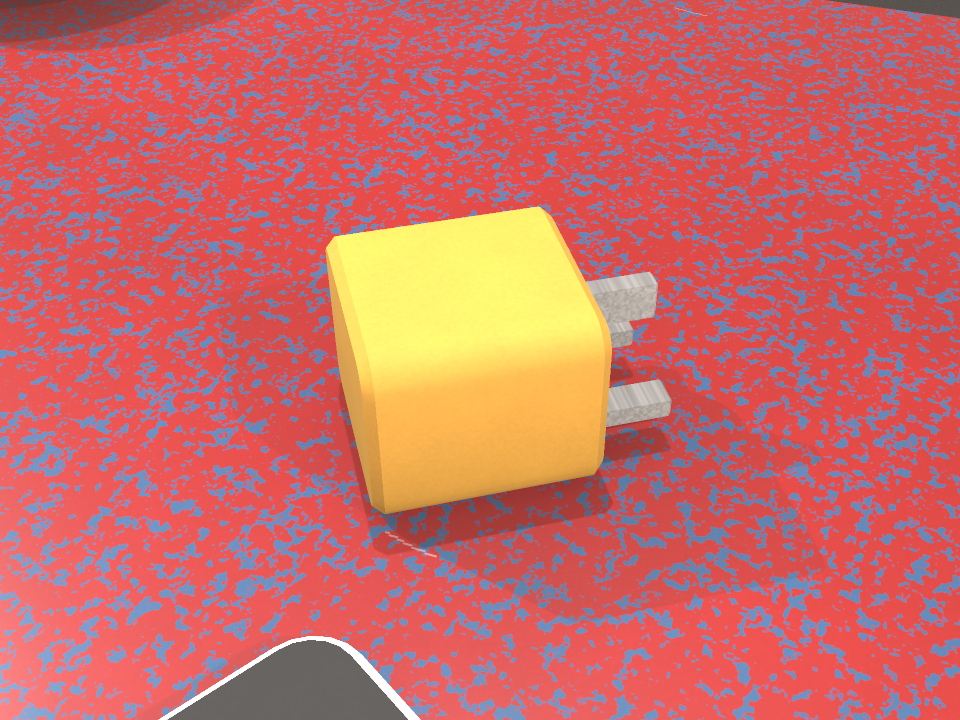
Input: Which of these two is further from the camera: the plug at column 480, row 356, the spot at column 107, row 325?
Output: The spot at column 107, row 325, it's more distant.
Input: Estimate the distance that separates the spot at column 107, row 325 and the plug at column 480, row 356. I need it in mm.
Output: Somewhere around 105 millimeters.
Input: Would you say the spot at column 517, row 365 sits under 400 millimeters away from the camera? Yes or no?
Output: Yes
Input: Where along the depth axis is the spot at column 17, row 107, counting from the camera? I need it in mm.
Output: That's 345 millimeters.
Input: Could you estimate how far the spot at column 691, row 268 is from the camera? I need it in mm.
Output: That's 284 millimeters.
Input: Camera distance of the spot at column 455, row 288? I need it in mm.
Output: Close to 217 millimeters.
